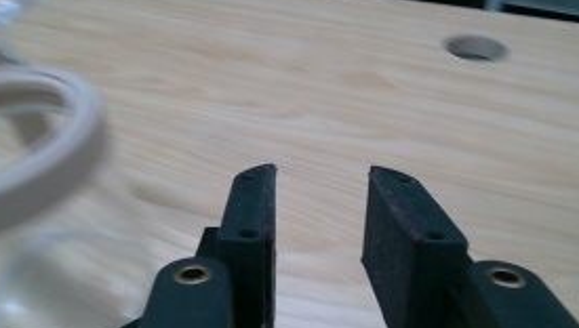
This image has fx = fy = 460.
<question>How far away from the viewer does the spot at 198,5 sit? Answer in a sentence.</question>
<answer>By my estimate, the spot at 198,5 is 19 inches from the camera.</answer>
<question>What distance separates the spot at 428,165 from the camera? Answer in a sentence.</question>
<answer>The z-distance from the camera to the spot at 428,165 is 10 inches.</answer>
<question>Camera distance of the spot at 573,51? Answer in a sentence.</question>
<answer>The camera is separated from the spot at 573,51 by 15 inches.</answer>
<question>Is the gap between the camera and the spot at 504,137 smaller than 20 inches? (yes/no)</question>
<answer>yes</answer>
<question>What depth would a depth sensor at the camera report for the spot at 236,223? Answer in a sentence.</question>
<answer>By my estimate, the spot at 236,223 is 3 inches from the camera.</answer>
